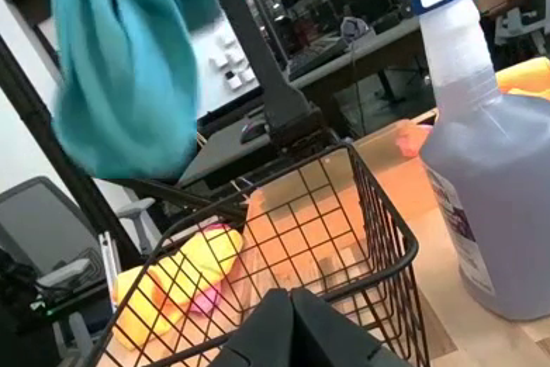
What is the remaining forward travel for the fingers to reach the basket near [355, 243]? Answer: Close to 40.1cm.
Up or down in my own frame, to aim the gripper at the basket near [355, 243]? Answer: Go down.
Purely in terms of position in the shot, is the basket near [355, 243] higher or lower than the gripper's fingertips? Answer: The basket near [355, 243] is higher in the shot.
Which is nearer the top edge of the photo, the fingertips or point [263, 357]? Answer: The fingertips are closer to the top edge than point [263, 357].
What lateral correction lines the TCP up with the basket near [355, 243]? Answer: Estimate: 11.3cm right.
